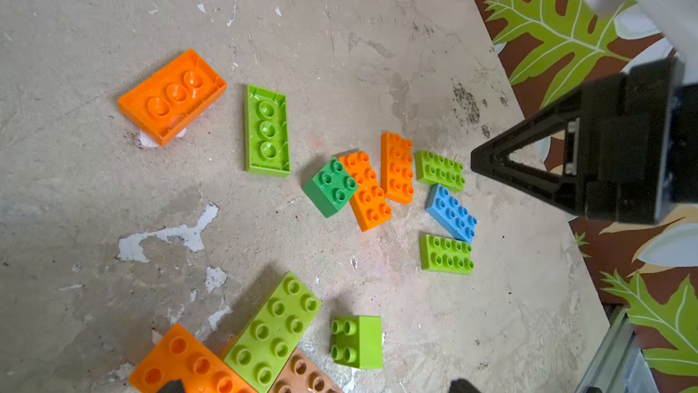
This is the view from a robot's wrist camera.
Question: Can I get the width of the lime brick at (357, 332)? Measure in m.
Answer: About 0.036 m, judging by the image.

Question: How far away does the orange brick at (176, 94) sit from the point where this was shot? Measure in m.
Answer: Looks like 0.192 m.

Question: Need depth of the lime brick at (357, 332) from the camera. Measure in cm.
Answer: Roughly 19.9 cm from the viewpoint.

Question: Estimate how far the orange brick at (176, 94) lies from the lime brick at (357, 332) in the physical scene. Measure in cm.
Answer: roughly 18.9 cm

